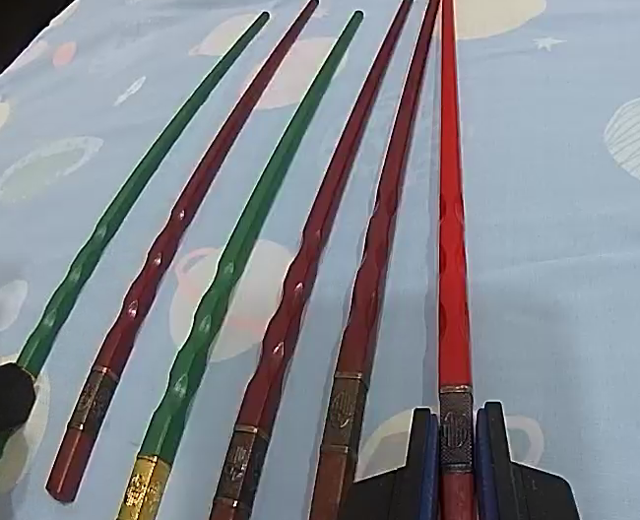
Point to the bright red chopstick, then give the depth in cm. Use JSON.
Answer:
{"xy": [451, 207], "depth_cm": 16.5}

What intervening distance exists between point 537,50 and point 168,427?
174mm

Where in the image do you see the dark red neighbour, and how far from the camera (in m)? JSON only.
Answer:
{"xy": [382, 228], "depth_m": 0.169}

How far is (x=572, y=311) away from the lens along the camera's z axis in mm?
134

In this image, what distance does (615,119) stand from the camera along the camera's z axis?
168 millimetres

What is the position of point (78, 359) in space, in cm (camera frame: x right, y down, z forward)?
(-7.8, 3.0, 18.2)

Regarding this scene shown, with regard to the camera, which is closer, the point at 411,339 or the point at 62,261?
the point at 411,339

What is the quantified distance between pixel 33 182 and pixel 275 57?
127 mm

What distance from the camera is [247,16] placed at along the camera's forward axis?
0.296 meters

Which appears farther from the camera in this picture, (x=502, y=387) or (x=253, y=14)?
(x=253, y=14)

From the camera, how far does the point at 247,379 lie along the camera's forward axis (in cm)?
15.5

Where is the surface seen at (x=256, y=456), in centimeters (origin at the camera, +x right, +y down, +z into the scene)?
(-1.6, 4.5, 13.7)

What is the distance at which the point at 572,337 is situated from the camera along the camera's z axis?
13.0cm

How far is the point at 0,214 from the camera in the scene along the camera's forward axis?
10.34 inches

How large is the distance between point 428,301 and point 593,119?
0.264 ft

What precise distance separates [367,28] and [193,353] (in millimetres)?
159

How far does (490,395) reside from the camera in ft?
0.422

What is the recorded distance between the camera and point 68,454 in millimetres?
157

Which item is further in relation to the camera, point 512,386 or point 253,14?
point 253,14
